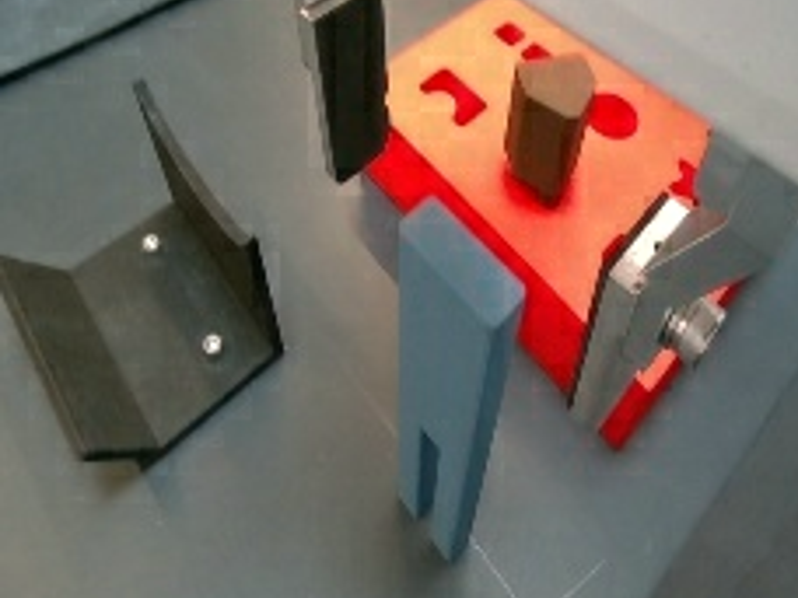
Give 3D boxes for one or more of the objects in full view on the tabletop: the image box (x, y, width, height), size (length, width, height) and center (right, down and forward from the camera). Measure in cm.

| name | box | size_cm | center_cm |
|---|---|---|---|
| blue plastic block | [399, 199, 126, 361] | [4.0, 1.9, 15.1] | [1.8, 4.7, 21.6] |

